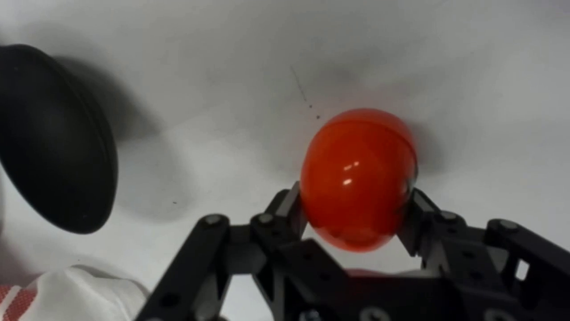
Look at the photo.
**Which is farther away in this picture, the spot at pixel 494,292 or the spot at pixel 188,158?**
The spot at pixel 188,158.

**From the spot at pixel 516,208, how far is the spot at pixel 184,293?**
165mm.

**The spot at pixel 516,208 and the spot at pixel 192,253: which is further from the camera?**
The spot at pixel 516,208.

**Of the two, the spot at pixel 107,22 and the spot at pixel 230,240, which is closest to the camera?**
The spot at pixel 230,240.

